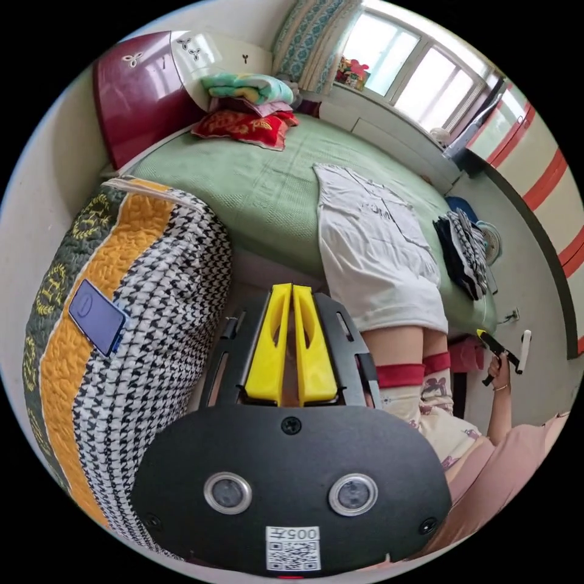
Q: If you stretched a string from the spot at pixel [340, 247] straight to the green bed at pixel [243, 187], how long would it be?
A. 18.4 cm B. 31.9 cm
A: B. 31.9 cm
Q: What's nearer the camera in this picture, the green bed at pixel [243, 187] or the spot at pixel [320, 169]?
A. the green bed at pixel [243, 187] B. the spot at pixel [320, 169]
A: A. the green bed at pixel [243, 187]
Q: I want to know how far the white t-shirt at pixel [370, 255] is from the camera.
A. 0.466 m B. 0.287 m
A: A. 0.466 m
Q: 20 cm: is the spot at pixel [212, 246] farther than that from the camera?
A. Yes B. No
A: A. Yes
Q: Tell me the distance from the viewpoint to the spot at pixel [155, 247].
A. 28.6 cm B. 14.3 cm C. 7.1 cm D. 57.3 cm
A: A. 28.6 cm
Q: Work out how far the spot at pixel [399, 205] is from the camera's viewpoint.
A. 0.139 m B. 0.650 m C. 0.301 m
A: B. 0.650 m
